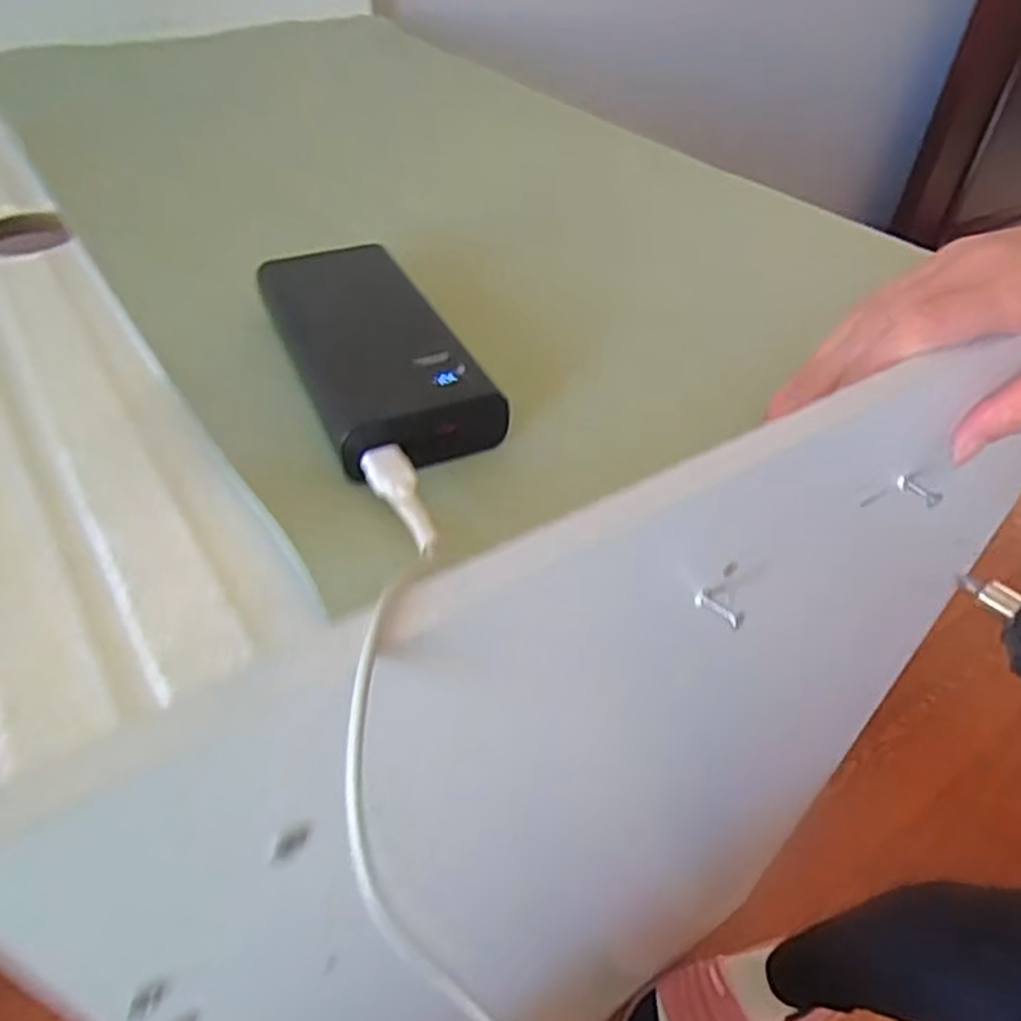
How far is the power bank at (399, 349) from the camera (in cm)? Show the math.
Opposite edges: (331, 250), (436, 465)
Physical span ≈ 10.2 cm
Span in pixels = √((436 - 331)² + (465 - 250)²) = 239 px
Focal length ≈ 770 px
Distance = focal length × physical span / span in pixels = 770 × 10.2 / 239 = 32.9 cm
